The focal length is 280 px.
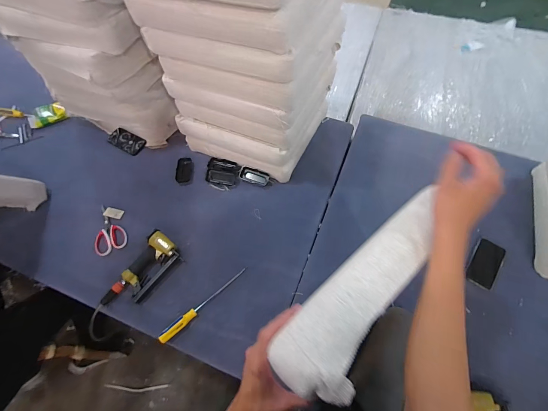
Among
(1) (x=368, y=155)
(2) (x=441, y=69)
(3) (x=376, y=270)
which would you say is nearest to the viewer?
(3) (x=376, y=270)

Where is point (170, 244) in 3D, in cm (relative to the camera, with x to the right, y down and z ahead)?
(-34.1, 12.8, 91.4)

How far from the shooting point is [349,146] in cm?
117.3

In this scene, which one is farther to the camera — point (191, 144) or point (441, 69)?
point (441, 69)

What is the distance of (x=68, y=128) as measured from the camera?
4.164 ft

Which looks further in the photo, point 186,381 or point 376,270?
point 186,381

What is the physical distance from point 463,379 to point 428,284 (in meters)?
0.12

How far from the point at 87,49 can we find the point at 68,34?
0.255 ft

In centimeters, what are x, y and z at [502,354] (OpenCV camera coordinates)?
(62.5, 40.8, 75.7)

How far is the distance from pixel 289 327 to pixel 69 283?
84.6 centimetres

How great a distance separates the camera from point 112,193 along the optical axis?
42.68 inches

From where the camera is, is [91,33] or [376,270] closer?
[376,270]

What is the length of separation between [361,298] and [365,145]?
923 millimetres

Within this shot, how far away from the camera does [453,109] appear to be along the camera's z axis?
1469 mm

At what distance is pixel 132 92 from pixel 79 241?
1.831 feet

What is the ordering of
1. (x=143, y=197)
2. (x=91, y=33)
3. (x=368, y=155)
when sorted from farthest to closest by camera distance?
1. (x=368, y=155)
2. (x=143, y=197)
3. (x=91, y=33)

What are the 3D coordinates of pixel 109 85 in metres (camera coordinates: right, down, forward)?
(-0.561, -0.408, 0.943)

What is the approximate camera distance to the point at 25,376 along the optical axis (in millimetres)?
949

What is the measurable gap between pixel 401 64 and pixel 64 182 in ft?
6.15

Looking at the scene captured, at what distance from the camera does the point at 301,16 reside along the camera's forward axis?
647 millimetres

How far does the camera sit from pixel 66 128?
1274mm

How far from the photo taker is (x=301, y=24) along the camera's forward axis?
654mm

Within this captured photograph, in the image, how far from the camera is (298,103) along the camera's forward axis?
83.0cm
